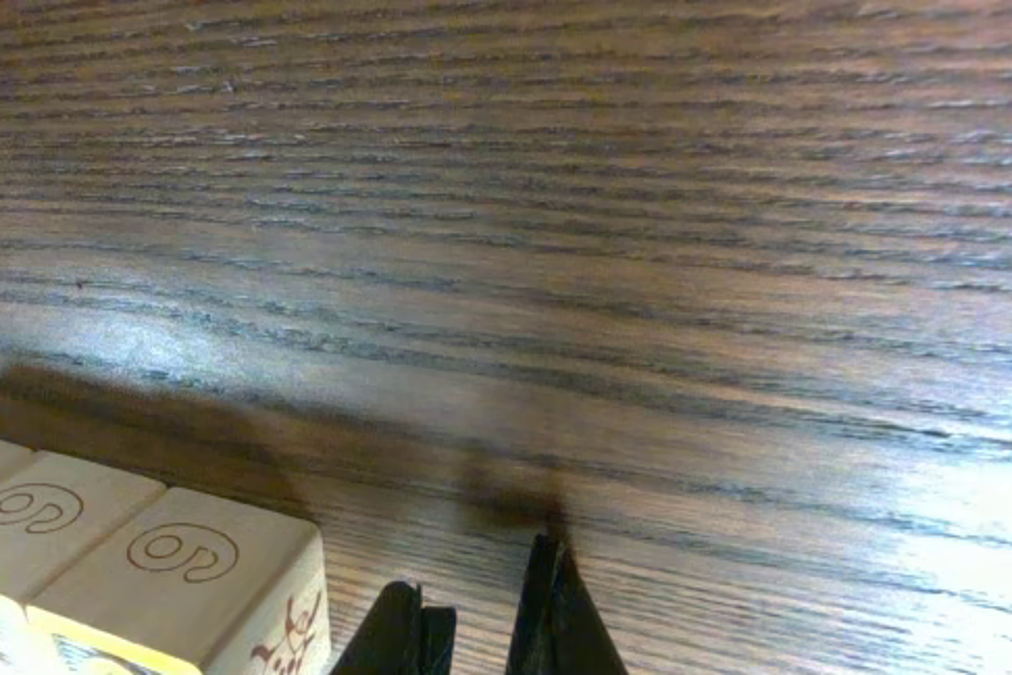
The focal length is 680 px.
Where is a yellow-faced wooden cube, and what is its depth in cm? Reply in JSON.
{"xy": [182, 617], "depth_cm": 9.1}
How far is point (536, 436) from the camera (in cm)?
9.1
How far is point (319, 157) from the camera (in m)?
0.086
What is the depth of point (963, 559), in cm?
7.7
